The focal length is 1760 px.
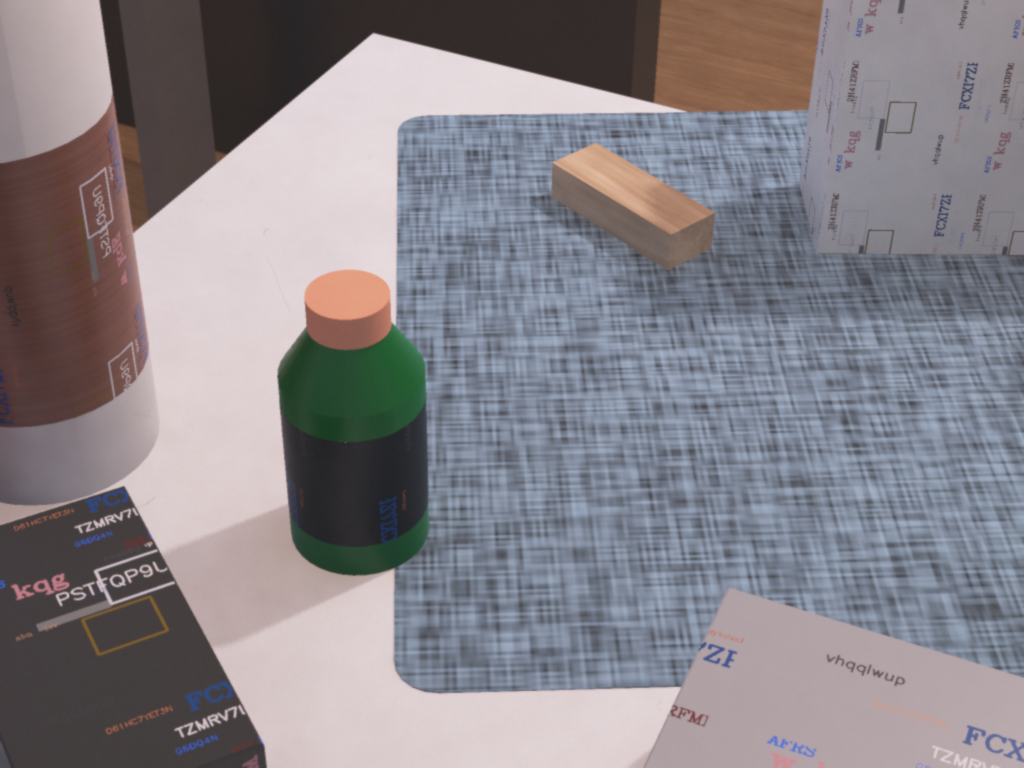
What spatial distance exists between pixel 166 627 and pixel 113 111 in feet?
0.670

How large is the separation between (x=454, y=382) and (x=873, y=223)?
21.8 cm

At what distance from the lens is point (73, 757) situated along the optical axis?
494 millimetres

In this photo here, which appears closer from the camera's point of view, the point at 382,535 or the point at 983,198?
the point at 382,535

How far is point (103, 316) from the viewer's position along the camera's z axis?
2.159ft

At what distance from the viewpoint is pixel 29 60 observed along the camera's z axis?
1.908ft

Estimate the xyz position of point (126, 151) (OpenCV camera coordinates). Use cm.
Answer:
(-50.0, -30.2, 228.7)

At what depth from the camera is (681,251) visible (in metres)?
0.823

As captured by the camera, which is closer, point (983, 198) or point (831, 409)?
point (831, 409)

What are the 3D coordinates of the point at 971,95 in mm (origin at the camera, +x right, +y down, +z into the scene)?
(204, -128, 782)

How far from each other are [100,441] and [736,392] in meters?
0.265

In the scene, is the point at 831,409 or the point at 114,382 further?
the point at 831,409

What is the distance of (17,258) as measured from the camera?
621 mm

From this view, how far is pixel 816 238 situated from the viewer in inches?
32.87

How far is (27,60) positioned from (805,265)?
0.390 meters

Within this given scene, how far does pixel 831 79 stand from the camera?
0.801m

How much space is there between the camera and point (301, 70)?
2.144 m
